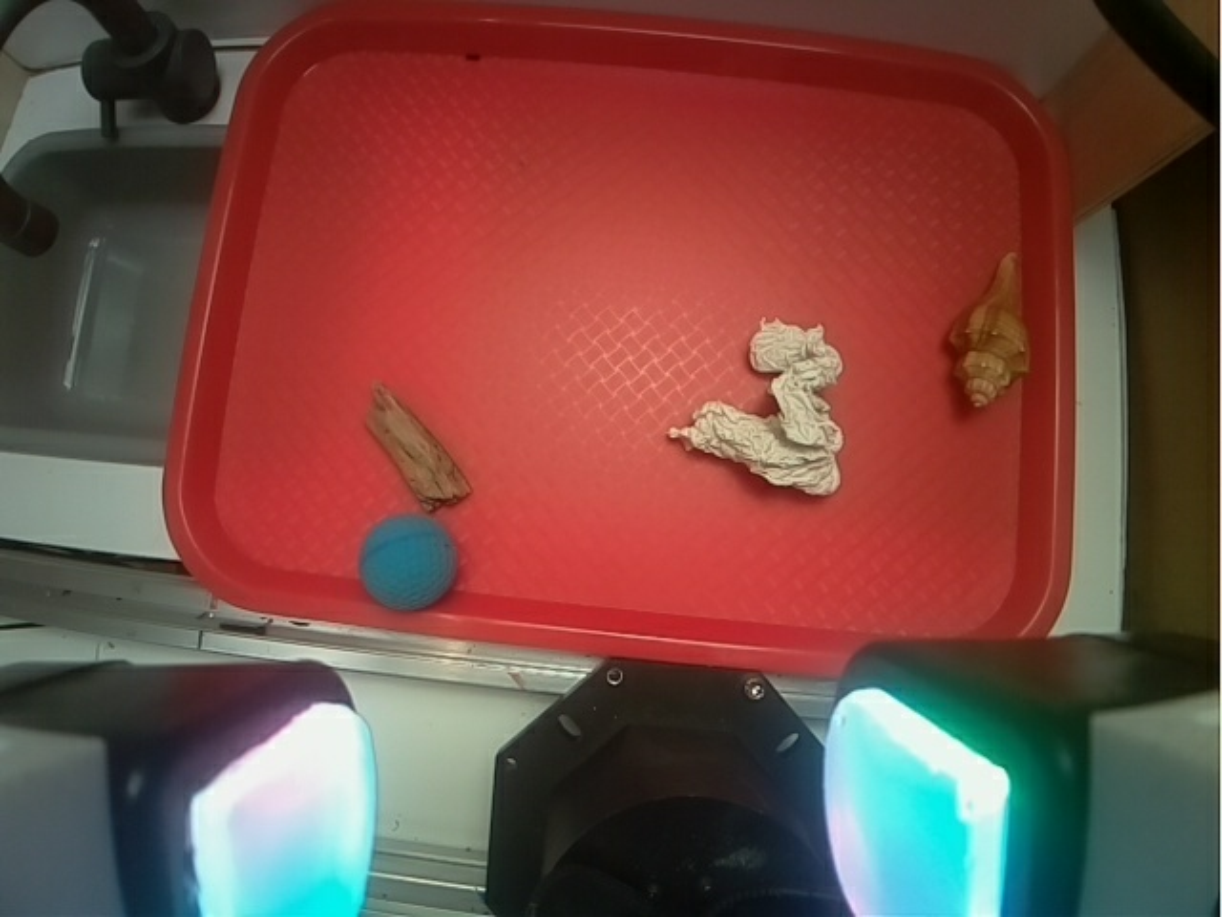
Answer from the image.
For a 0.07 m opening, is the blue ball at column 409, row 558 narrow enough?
yes

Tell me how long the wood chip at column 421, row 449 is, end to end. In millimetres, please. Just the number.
63

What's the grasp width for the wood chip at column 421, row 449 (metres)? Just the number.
0.022

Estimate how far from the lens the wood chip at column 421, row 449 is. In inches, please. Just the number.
10.9

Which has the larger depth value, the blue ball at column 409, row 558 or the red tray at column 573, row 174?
red tray

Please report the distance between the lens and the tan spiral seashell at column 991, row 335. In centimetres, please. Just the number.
26.2

